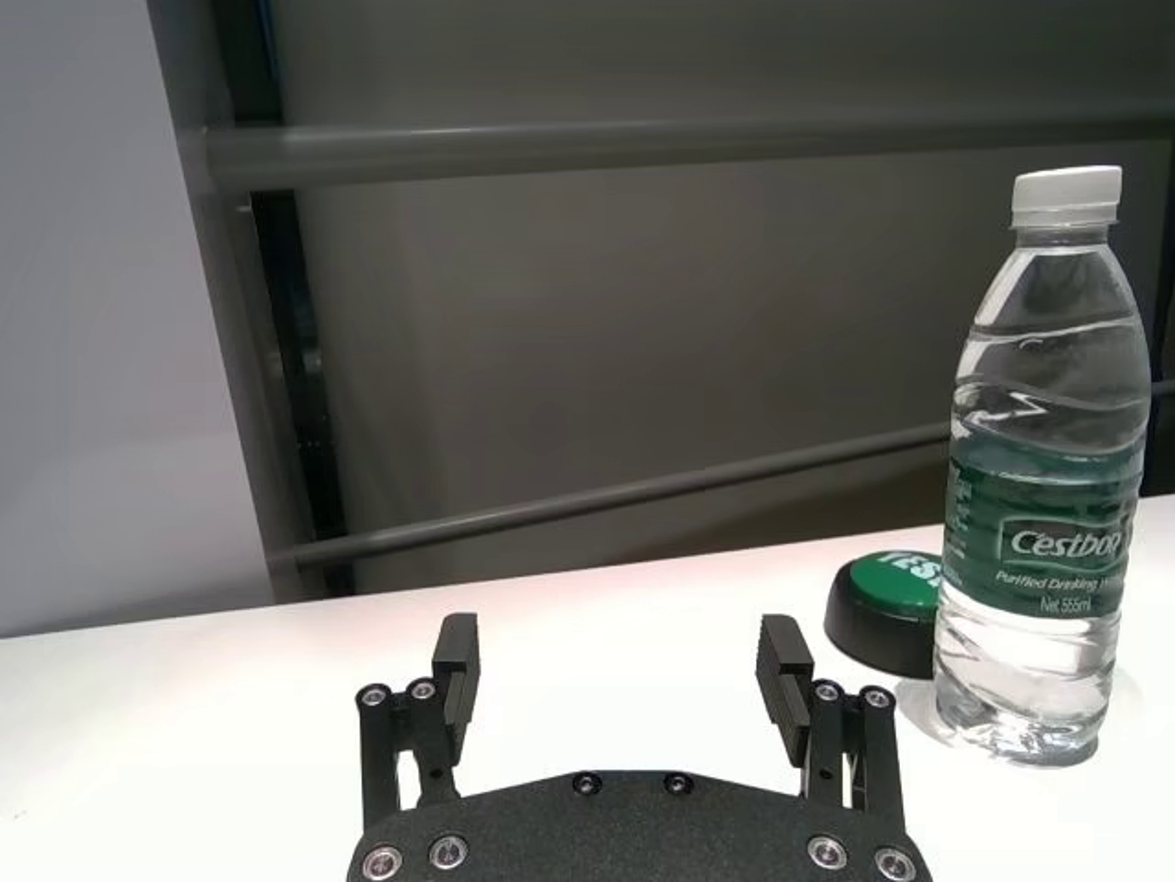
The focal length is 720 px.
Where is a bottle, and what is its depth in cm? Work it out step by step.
Pixel: (1040, 554)
Edge pixels: (1023, 761), (1069, 169)
Size in the image = sqrt((1069 - 1023)^2 + (761 - 169)^2) = 594 px
Actual size ≈ 21.6 cm
Depth = focal length * actual size / size in the image = 720 * 21.6 / 594 = 26.2 cm
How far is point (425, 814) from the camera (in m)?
0.099
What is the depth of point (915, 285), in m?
0.970
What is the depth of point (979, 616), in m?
0.271
